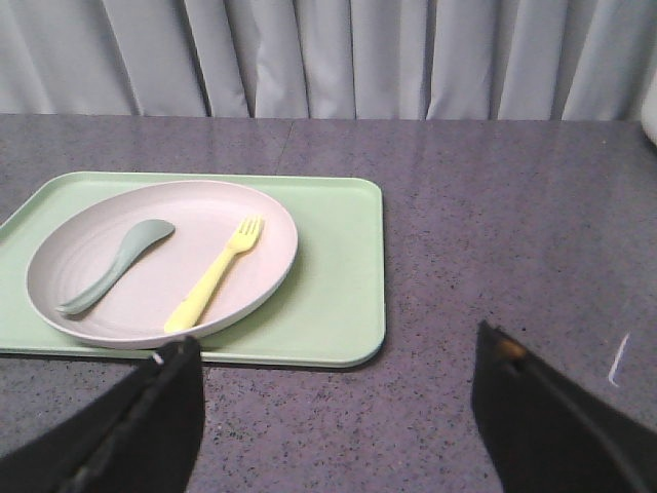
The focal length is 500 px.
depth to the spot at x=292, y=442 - 32.2 centimeters
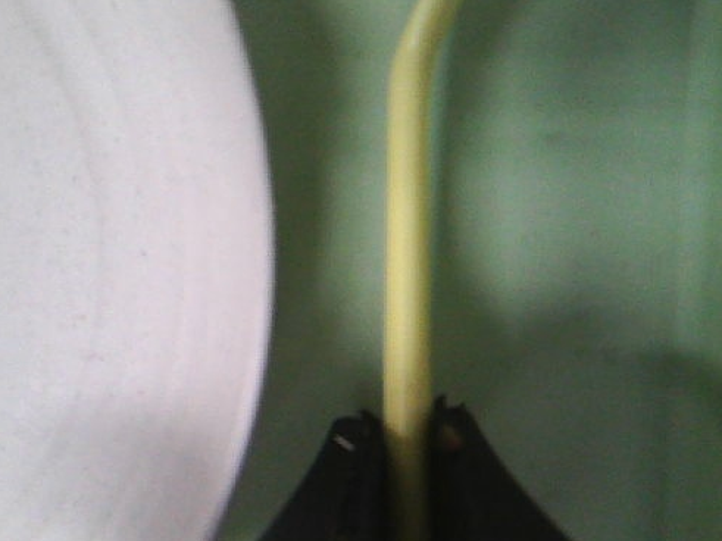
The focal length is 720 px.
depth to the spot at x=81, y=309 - 13.5 centimeters
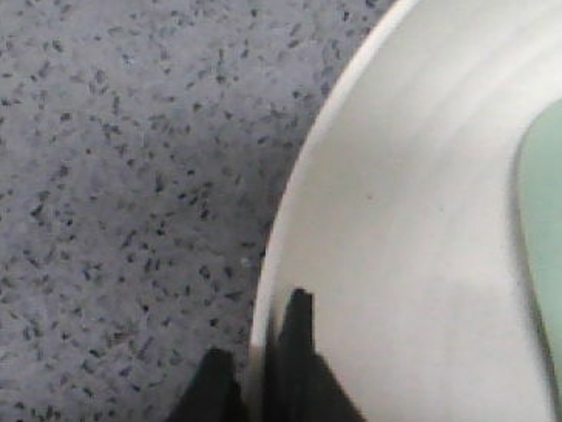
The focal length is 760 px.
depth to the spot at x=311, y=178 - 14.2 centimeters
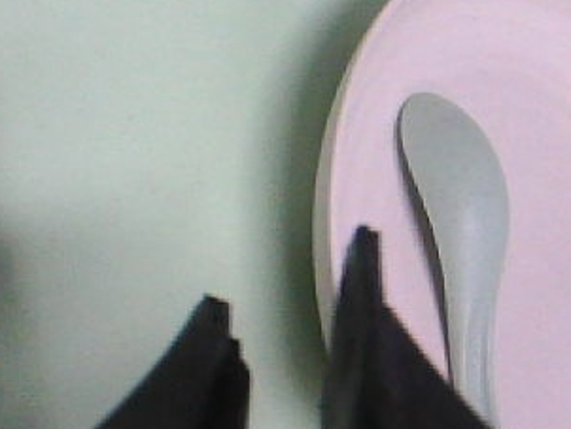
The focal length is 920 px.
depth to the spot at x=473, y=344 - 26.6 centimeters
